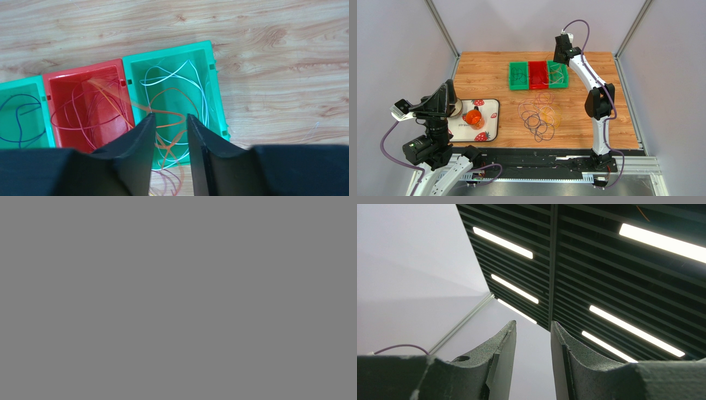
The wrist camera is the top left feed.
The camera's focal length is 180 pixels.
What's the approach-axis offset to the red bin seen at (82,68) from the fingertips, in cm? Round it.
Answer: About 10 cm.
how far left or right do the fingers have to go to be in line with the red bin seen at (82,68)
Report lengths in cm. Round it.
Answer: 13 cm to the left or so.
